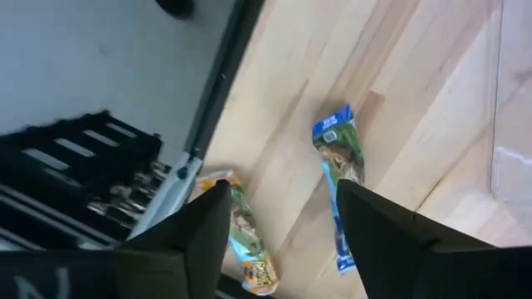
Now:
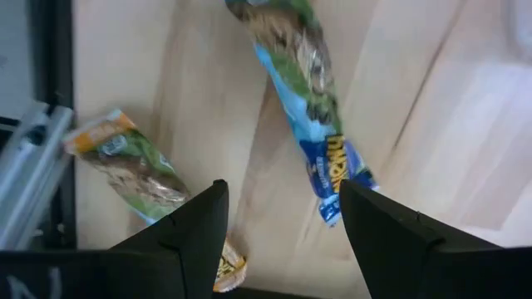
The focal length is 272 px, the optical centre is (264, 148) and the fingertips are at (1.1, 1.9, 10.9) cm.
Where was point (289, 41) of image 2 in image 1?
[342, 166]
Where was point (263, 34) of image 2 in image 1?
[328, 158]
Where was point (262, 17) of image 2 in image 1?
[330, 150]
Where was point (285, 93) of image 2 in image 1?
[332, 187]
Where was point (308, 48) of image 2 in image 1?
[352, 173]
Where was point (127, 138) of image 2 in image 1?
[234, 190]
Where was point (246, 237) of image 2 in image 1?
[282, 264]
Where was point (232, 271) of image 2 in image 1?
[269, 283]
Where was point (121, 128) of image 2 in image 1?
[231, 183]
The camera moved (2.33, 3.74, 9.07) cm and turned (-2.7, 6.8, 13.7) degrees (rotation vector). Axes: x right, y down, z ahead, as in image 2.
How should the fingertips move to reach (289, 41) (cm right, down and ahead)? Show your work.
Same point in image 1: (342, 166)
Lens distortion: small
With the camera's turn undone = (342, 166) rotated by (2.7, -6.8, -13.7) degrees = (309, 138)
Disparity in y = 138 − 41 = 97 px
Pixels from centre = 138 − 148 = -10 px
Depth = (focal length × move down − pixels from centre × move ahead) / disparity = (272 × 3.74 − (-10) × 9.07) / 97 = (1017.28 − (-90.7)) / 97 = 1107.98 / 97 = 11.4 cm
Right of the camera = (x − centre x) × depth / focal length = (289 − 264) × 11.4 / 272 = 1.0 cm
Down from the camera = (y − centre y) × depth / focal length = (41 − 148) × 11.4 / 272 = -4.5 cm
From the fingertips = (right, down, depth) − fingertips = (1.0, -4.5, 11.4) − (1.1, 1.9, 10.9) = (-0.1, -6.4, 0.5) cm
Between the fingers? no
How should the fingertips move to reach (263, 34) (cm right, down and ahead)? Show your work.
Same point in image 1: (328, 158)
Lens distortion: small
With the camera's turn undone = (328, 158) rotated by (2.7, -6.8, -13.7) degrees = (294, 134)
Disparity in y = 134 − 34 = 100 px
Pixels from centre = 134 − 148 = -14 px
Depth = (focal length × move down − pixels from centre × move ahead) / disparity = (272 × 3.74 − (-14) × 9.07) / 100 = (1017.28 − (-126.98)) / 100 = 1144.26 / 100 = 11.4 cm
Right of the camera = (x − centre x) × depth / focal length = (263 − 264) × 11.4 / 272 = 0.0 cm
Down from the camera = (y − centre y) × depth / focal length = (34 − 148) × 11.4 / 272 = -4.8 cm
From the fingertips = (right, down, depth) − fingertips = (0.0, -4.8, 11.4) − (1.1, 1.9, 10.9) = (-1.1, -6.7, 0.5) cm
Between the fingers? no
